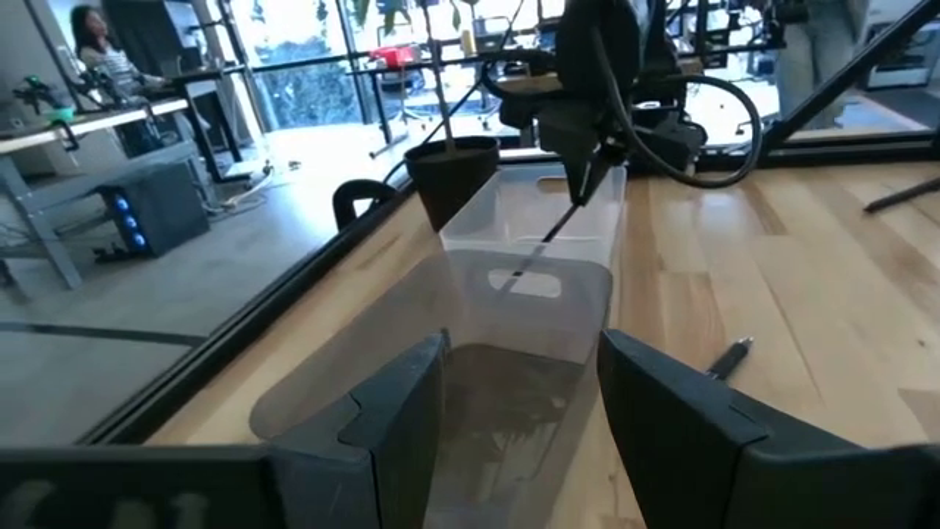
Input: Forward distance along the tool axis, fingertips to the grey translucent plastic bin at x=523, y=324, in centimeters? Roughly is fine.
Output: Still 23 centimeters.
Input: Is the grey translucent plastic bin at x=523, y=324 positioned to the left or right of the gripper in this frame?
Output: That's right.
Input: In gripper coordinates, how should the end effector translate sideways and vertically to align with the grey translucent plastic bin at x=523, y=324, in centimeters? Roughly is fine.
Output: The gripper should go 3 centimeters right and 11 centimeters down.
